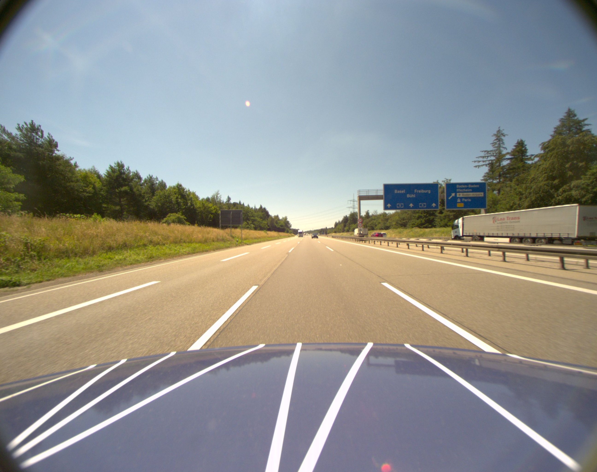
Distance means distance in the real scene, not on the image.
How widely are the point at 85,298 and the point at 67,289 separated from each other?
229cm

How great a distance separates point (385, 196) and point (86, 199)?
4558 cm

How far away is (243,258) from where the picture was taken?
50.2ft

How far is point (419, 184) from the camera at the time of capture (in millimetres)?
35263

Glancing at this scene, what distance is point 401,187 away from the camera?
116ft

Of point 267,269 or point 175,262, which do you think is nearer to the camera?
point 267,269

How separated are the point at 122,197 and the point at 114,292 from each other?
121ft

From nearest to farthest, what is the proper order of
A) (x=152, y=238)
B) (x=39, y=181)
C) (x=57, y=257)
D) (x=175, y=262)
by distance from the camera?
(x=57, y=257) < (x=175, y=262) < (x=152, y=238) < (x=39, y=181)

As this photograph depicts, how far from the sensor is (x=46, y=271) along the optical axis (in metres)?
8.87

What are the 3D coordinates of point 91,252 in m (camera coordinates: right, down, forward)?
(-11.80, 0.83, 11.87)

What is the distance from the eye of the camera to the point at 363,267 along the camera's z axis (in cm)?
976

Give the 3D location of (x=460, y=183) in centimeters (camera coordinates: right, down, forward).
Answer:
(2679, -923, 3503)

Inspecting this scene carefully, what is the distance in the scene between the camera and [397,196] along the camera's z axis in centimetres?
3537

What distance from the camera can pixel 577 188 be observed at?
3472cm

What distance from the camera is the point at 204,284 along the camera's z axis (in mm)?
7413

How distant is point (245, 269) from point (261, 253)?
8.62 metres

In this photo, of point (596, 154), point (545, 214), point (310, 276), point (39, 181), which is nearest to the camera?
point (310, 276)

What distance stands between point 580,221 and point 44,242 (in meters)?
37.5

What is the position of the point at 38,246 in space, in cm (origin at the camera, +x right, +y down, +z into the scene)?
(-1203, 38, 965)

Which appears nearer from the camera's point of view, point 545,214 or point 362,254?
point 362,254

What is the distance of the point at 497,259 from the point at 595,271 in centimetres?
328

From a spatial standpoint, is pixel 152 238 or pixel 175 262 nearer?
pixel 175 262

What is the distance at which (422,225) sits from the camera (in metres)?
78.2
